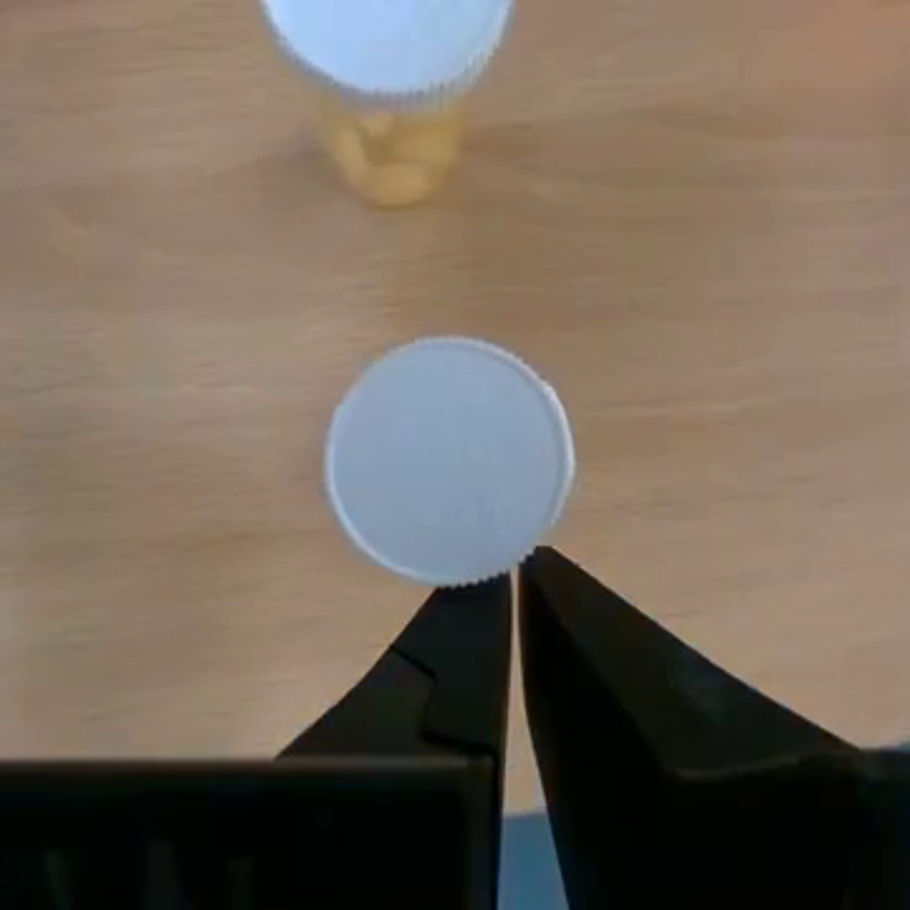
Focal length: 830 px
(1) Tell me the width of the white cap near (451, 438) in the real world.
Solution: 26 millimetres
(2) Along the viewing direction, how far away is the yellow-pill bottle near (395, 54)?
Solution: 84 millimetres
